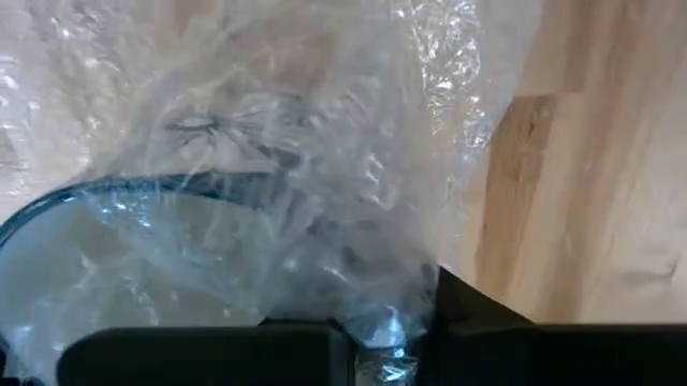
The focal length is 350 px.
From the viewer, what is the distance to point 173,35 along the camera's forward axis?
0.131 metres

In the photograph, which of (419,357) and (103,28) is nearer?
(419,357)

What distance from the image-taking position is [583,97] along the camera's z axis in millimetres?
151

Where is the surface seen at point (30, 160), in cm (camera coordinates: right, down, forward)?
(-13.5, -1.5, 15.0)

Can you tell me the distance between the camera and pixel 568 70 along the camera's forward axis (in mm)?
146

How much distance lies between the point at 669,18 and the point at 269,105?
167mm

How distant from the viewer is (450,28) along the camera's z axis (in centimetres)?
14.7

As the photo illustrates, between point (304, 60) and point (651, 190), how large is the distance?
184 mm

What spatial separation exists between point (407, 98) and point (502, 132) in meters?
0.046

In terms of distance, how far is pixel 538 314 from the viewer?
0.214 m

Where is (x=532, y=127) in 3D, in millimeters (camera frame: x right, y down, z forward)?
(87, -31, 157)

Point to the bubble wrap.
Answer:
[382, 321]

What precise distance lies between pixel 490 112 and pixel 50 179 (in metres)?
0.206

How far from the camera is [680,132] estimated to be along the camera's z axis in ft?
0.531

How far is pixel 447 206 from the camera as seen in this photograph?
0.180 m

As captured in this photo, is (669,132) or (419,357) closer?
(419,357)

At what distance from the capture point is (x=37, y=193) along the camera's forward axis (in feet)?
0.514

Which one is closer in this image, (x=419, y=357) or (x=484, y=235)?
(x=419, y=357)
